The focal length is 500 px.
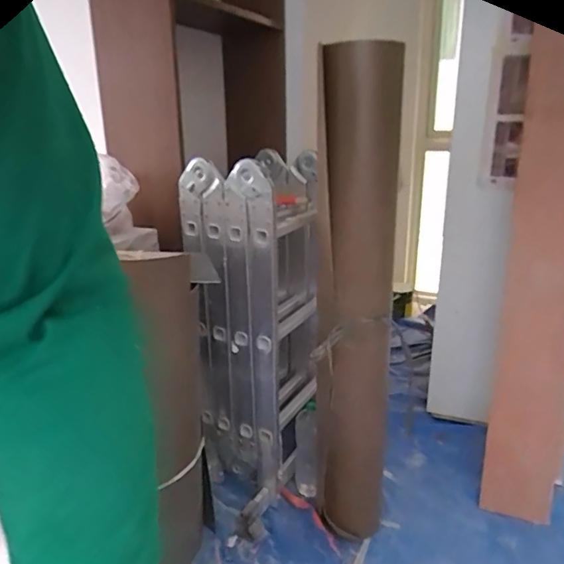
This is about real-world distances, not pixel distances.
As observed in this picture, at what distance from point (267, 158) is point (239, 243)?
37.7cm

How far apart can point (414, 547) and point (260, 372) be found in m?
0.61

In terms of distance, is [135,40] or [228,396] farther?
[228,396]

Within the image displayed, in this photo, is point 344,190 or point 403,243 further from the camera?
point 403,243

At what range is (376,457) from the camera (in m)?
1.27

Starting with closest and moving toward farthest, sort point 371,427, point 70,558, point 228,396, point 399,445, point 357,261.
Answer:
point 70,558 → point 357,261 → point 371,427 → point 228,396 → point 399,445

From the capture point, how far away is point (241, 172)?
115.4 cm

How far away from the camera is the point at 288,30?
167.1cm

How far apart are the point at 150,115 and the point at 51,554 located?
115.3 cm

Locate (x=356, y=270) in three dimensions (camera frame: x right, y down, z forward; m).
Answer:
(0.166, -0.026, 1.117)

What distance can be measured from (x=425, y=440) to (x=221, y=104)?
1.41 meters

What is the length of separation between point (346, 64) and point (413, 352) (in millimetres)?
1549

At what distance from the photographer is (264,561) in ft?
4.23

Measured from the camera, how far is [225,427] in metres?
1.44

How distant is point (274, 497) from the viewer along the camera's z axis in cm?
145.7

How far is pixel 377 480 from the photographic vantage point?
4.201 ft

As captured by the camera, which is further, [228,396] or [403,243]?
[403,243]

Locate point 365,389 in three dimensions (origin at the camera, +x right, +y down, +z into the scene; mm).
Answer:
(200, 259, 1205)

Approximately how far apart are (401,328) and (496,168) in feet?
3.72

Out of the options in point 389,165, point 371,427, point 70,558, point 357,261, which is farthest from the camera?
point 371,427

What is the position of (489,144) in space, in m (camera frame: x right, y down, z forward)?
(0.530, -0.352, 1.283)

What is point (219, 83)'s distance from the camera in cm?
182.8

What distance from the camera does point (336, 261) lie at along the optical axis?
1125mm
